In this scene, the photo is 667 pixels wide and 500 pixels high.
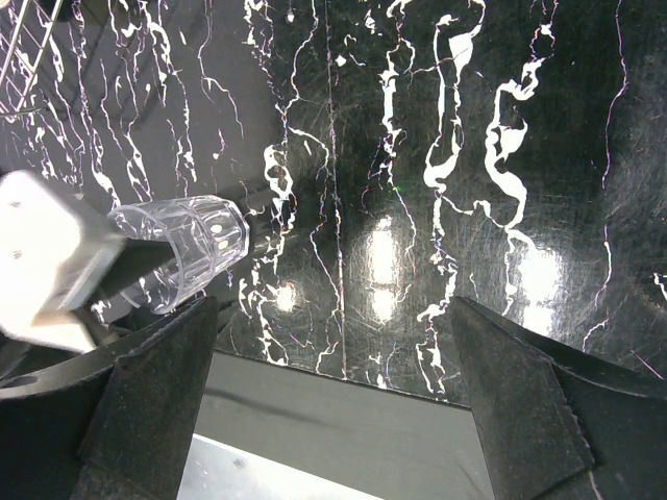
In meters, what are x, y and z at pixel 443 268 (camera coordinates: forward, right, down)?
(0.290, 0.075, 0.010)

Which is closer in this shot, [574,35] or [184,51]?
[574,35]

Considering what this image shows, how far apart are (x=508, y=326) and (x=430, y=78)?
19.5 cm

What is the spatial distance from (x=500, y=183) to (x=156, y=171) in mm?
303

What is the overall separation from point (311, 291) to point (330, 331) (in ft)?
0.129

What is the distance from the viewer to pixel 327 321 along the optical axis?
349 millimetres

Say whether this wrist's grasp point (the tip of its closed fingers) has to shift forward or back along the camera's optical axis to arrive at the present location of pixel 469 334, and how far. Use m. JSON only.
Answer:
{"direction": "back", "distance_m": 0.019}

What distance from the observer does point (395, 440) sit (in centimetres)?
35.3

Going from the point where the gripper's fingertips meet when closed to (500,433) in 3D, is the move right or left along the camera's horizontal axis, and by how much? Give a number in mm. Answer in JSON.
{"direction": "right", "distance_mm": 45}

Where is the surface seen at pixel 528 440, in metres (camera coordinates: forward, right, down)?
(0.091, 0.043, 0.042)

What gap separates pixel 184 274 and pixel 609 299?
0.279 metres

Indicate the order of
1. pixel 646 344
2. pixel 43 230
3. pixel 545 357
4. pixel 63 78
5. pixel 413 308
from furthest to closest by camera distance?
1. pixel 63 78
2. pixel 413 308
3. pixel 646 344
4. pixel 43 230
5. pixel 545 357

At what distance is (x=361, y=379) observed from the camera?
1.153 ft

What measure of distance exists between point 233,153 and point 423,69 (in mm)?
166

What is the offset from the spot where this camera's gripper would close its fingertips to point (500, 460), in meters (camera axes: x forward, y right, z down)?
(-0.043, 0.045, 0.035)

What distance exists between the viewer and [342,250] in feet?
1.055

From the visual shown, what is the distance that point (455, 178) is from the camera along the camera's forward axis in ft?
0.878

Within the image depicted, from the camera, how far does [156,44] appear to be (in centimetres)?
33.9

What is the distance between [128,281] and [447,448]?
277mm

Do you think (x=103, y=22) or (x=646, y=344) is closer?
(x=646, y=344)

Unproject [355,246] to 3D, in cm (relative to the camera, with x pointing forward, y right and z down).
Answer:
(31.5, 1.4, -0.6)

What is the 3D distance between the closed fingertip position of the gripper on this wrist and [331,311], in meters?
0.197

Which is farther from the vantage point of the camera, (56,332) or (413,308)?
(413,308)

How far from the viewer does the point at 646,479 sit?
0.200 ft

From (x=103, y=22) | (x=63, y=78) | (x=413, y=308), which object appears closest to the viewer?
(x=413, y=308)

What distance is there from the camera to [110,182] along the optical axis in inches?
16.39

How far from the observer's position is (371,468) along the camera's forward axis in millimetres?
374
